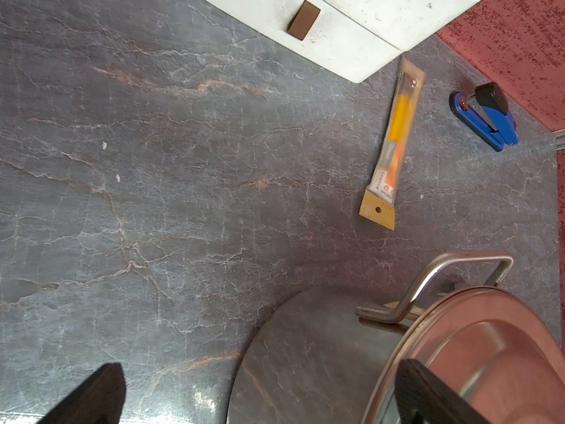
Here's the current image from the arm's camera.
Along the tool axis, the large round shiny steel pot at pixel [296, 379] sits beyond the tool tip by 8 centimetres.
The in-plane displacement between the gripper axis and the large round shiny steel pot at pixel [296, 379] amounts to 3 centimetres to the right and 11 centimetres down.
